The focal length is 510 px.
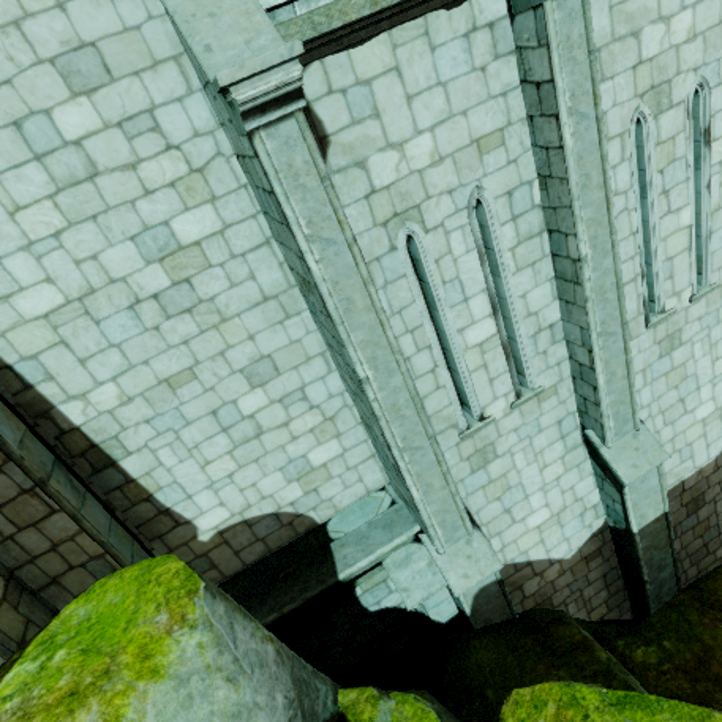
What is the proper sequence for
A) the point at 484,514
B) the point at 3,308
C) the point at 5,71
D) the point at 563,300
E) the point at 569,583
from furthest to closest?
the point at 569,583
the point at 484,514
the point at 563,300
the point at 3,308
the point at 5,71

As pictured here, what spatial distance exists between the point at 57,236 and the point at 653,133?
7.21 metres

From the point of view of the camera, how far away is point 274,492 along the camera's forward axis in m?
7.64

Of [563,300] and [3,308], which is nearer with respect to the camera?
[3,308]

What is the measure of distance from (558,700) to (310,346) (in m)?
4.91

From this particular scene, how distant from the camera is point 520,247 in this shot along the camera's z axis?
6.45m

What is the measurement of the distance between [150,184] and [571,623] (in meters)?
8.06

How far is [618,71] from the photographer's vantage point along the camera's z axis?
6.10 meters

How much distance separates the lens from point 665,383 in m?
8.27

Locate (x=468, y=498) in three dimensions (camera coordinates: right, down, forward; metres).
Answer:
(1.68, 2.15, 7.63)

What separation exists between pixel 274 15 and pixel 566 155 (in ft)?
10.6

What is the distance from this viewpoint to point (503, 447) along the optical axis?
7558 millimetres

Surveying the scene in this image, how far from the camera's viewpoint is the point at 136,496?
6933 mm

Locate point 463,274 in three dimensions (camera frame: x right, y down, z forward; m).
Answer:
(1.29, -1.06, 6.31)

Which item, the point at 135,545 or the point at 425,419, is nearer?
the point at 425,419

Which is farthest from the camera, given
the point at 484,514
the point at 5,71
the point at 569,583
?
the point at 569,583

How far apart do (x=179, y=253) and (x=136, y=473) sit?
296cm

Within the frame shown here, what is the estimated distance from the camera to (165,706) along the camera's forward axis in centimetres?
355

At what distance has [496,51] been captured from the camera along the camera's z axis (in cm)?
555

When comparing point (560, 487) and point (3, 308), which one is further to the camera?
point (560, 487)

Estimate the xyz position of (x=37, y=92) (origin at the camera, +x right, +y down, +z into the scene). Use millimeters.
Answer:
(-3084, -2548, 5237)

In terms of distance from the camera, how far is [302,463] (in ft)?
25.0

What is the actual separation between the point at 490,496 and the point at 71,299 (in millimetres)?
6257
